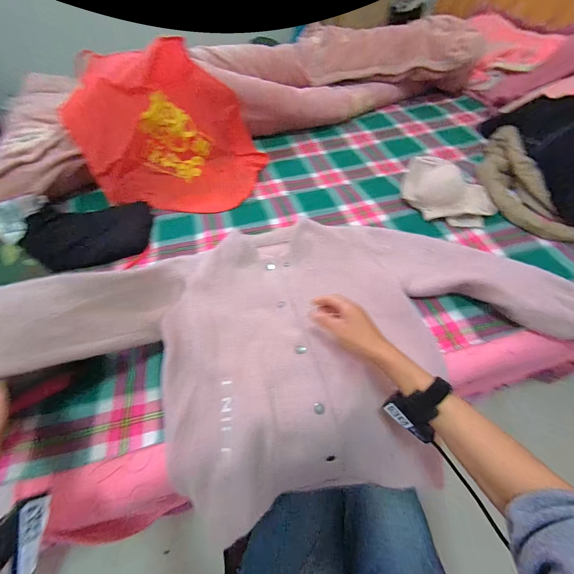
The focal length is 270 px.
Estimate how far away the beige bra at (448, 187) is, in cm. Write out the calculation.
Endpoints: (408, 166), (482, 227)
Actual size ≈ 24.8 cm
Size in pixels = √((482 − 408)² + (227 − 166)²) = 96 px
Depth = focal length × actual size ÷ size in pixels = 270 × 24.8 ÷ 96 = 69.8 cm
